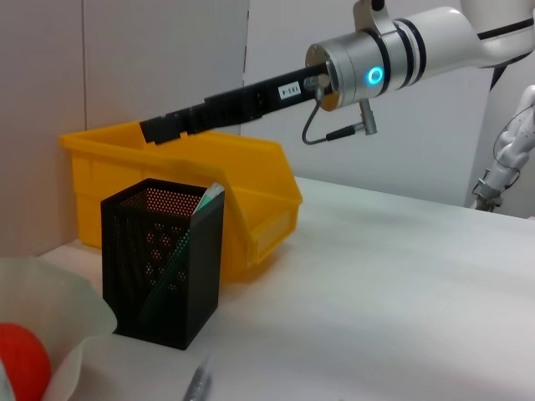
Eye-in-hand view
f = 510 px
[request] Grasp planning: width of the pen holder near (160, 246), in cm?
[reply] about 10 cm
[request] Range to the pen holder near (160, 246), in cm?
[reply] about 37 cm
